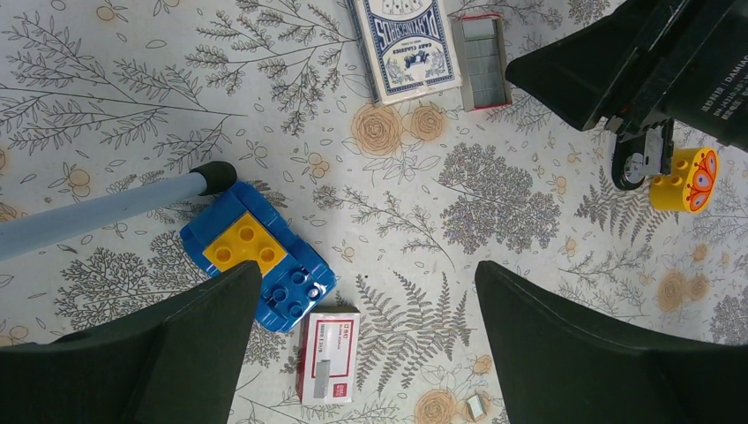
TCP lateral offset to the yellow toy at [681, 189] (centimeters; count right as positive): 28.4
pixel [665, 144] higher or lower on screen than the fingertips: higher
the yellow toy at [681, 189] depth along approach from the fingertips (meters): 0.160
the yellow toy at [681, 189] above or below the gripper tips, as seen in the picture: above
